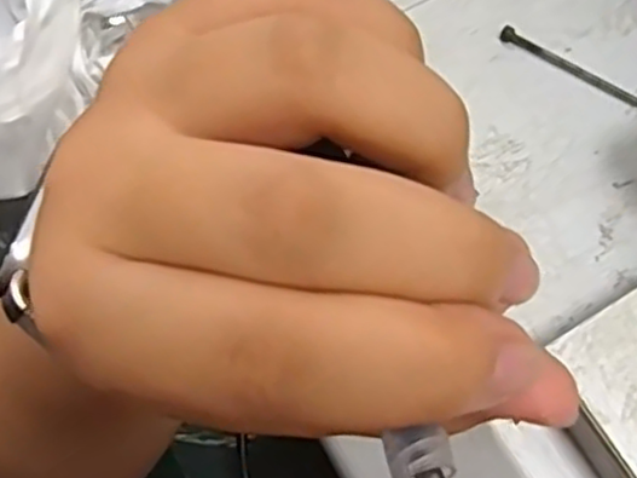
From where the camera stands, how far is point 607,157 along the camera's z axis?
0.948 feet

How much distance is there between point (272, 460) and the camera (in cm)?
40.9

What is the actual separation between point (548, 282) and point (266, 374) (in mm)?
186

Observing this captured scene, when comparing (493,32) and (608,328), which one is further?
(493,32)

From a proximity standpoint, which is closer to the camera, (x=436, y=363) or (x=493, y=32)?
(x=436, y=363)

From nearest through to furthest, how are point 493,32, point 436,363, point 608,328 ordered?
point 436,363 → point 608,328 → point 493,32

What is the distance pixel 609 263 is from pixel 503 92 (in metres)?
0.076

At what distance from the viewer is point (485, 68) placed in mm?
307

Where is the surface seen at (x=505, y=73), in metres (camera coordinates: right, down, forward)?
(0.071, -0.063, 0.305)

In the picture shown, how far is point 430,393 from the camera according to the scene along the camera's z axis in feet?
0.358

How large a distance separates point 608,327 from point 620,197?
0.205 feet

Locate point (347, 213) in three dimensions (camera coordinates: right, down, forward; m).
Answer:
(0.004, -0.003, 0.111)

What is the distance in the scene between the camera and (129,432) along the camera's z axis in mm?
272

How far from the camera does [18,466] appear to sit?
0.280 metres

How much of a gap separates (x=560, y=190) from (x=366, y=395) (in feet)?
0.646

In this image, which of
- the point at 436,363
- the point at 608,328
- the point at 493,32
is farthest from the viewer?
the point at 493,32

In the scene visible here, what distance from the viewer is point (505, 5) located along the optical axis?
0.317 m

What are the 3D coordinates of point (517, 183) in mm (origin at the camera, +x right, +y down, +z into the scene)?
(72, -20, 287)

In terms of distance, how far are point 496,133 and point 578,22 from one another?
6.2 cm

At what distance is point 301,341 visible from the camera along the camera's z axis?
0.353 ft

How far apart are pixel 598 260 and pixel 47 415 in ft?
0.603

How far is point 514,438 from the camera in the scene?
24.9 centimetres
